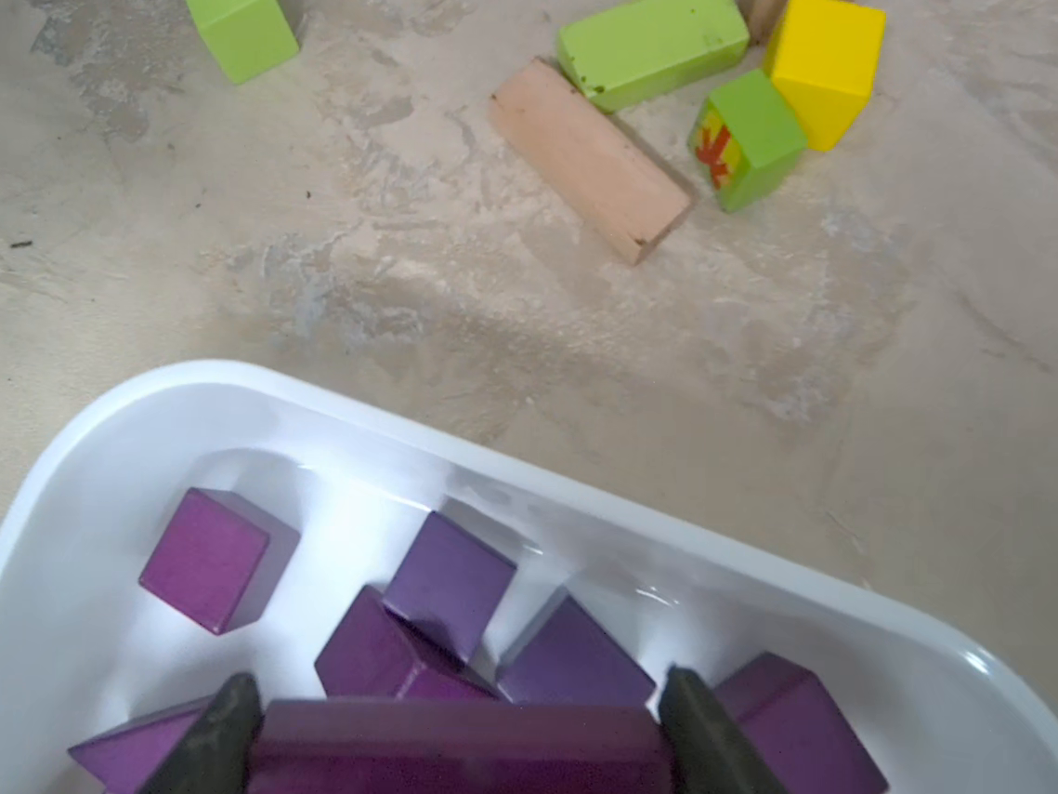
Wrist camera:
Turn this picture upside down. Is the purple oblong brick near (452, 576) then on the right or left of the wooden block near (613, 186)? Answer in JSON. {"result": "right"}
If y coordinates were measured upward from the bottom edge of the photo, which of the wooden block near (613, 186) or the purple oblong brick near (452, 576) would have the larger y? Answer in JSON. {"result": "the wooden block"}
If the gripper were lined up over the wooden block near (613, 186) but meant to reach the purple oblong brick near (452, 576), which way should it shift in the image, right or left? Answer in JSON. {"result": "left"}
